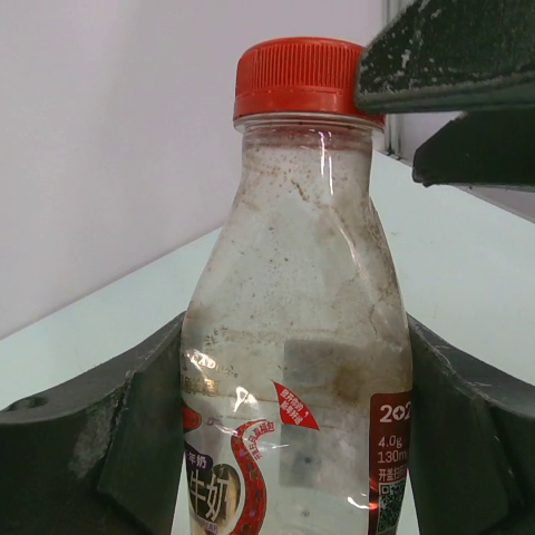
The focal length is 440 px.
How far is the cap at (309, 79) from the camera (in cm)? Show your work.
Physical size ≈ 1.9 cm
Endpoints: (308, 113), (311, 37)
Size in pixels = √((311 − 308)² + (113 − 37)²) = 76 px
Distance from the camera = focal length × physical size ÷ size in pixels = 440 × 1.9 ÷ 76 = 11.0 cm
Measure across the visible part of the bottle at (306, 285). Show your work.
Physical size ≈ 5.7 cm
Endpoints: (196, 285), (398, 285)
Size in pixels = 398 − 196 = 202 px
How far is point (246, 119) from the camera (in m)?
0.117
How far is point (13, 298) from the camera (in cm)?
64.5
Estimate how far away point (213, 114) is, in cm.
69.5
